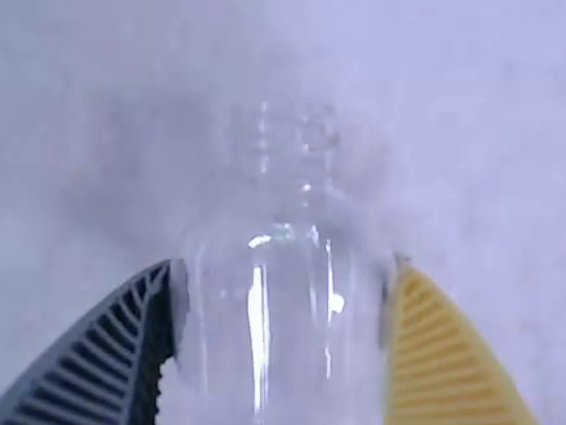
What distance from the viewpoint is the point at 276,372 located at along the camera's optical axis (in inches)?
5.76

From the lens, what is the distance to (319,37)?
133 mm

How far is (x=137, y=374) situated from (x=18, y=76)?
7.2cm

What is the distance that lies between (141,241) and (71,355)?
45 millimetres

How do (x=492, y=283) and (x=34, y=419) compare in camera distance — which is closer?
(x=34, y=419)

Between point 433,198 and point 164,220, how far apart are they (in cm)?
6.5

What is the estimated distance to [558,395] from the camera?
0.527 feet

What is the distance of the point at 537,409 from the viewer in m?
0.16

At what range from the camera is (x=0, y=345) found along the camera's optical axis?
135mm

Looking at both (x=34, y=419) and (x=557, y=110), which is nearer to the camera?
(x=34, y=419)

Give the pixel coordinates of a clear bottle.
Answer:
[289, 199]

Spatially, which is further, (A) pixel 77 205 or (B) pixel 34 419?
(A) pixel 77 205

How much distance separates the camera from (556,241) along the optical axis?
152 mm

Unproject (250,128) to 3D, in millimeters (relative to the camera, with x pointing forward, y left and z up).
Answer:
(134, 7, 19)

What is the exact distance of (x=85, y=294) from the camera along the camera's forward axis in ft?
0.45

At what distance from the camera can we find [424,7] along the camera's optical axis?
5.32 inches

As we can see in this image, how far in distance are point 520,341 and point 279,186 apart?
75 mm

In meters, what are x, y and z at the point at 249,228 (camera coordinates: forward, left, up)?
(0.138, 0.008, -0.004)
